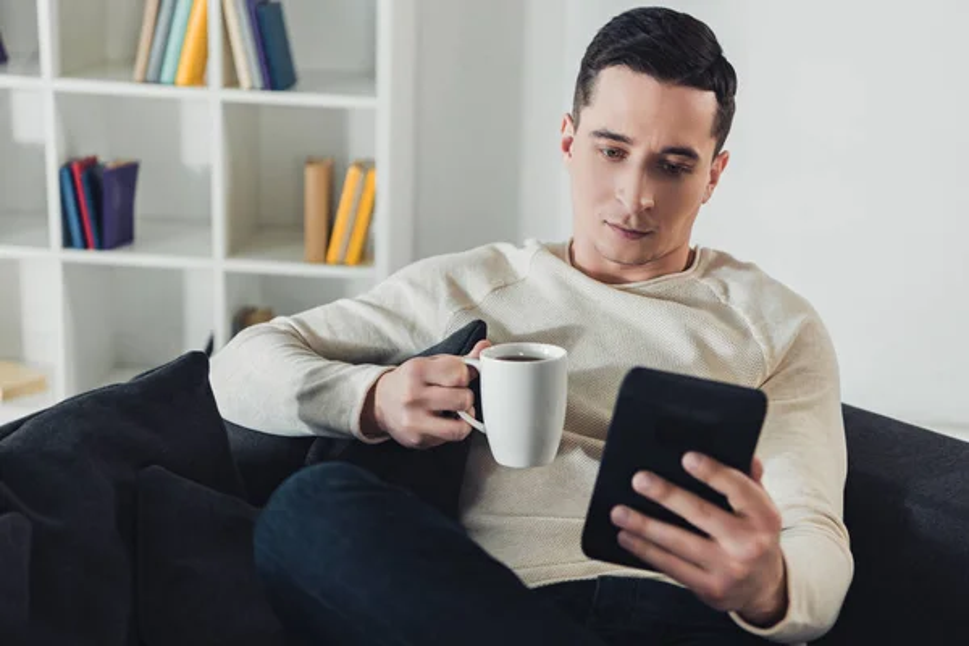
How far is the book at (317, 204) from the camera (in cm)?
310.7
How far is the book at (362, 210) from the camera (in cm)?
309.0
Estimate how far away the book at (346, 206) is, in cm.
308.4
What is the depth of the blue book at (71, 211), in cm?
308.5
